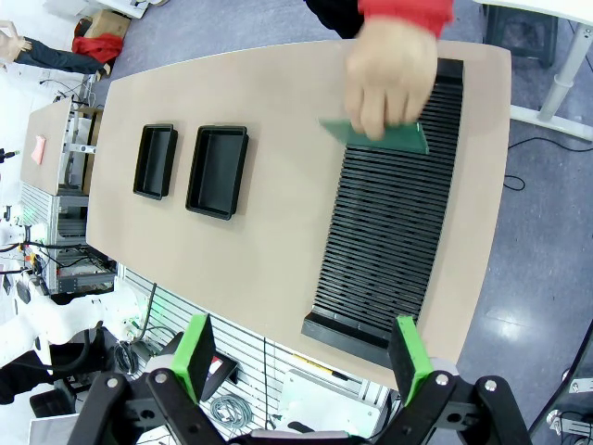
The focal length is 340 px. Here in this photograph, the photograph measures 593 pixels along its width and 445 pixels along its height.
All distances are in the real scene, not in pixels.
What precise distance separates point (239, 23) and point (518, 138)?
5.709 ft

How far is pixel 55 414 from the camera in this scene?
7.296 ft

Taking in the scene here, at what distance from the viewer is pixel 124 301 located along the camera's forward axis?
1050 mm

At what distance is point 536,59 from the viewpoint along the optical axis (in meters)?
1.00

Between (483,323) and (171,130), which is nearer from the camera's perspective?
(171,130)

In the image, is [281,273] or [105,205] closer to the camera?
[281,273]

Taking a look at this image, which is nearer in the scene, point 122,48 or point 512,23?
point 512,23

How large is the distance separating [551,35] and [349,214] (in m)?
1.13

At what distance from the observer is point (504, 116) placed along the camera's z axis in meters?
0.42

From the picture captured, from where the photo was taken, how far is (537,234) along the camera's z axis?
3.506 feet

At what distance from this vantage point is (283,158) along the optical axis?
0.62 meters

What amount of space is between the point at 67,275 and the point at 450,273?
2.27 meters

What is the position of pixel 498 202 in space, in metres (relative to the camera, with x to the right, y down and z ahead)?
(0.303, -0.043, 0.432)

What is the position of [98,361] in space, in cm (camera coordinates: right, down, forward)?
(-190.1, 125.1, 263.9)

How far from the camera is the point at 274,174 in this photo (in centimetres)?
63.2

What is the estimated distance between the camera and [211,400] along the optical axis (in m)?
0.91

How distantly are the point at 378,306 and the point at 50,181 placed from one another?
6.752 ft

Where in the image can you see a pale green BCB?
(404, 140)
